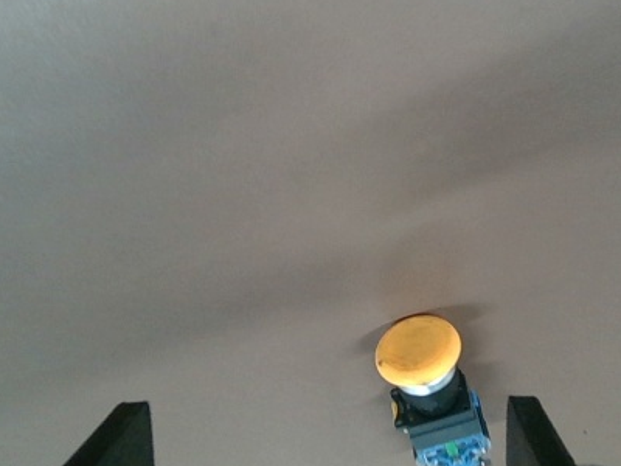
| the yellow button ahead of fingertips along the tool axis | 9.7 centimeters |
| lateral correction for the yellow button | right |
